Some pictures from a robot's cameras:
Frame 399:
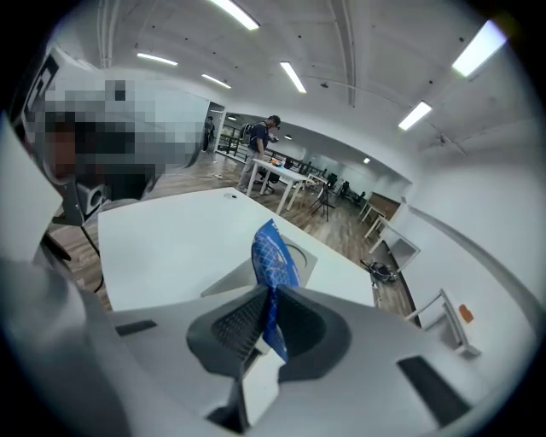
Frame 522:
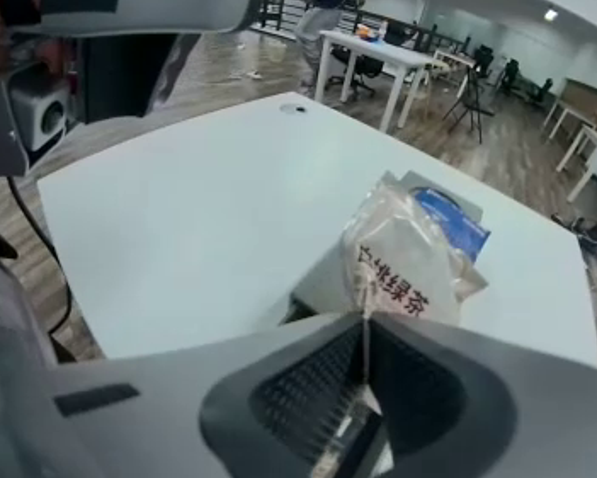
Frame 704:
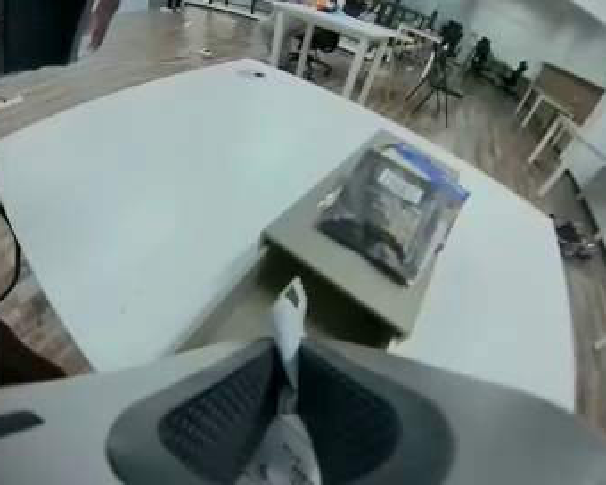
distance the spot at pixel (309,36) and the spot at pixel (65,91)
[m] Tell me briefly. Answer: It's about 2.29 m.
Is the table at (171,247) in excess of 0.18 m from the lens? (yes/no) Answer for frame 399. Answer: Yes.
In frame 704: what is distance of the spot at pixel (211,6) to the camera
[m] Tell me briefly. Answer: Its depth is about 4.30 m.
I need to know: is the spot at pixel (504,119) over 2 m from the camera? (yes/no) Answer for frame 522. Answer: Yes.
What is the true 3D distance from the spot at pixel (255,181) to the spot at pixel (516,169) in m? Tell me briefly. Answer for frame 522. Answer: Approximately 2.94 m.
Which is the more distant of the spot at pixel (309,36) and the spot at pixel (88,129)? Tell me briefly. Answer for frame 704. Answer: The spot at pixel (309,36) sits farther back.
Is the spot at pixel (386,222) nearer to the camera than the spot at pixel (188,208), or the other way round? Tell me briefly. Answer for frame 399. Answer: Going with the spot at pixel (188,208).
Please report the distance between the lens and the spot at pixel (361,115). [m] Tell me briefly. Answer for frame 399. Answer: The camera is 2.74 m from the spot at pixel (361,115).
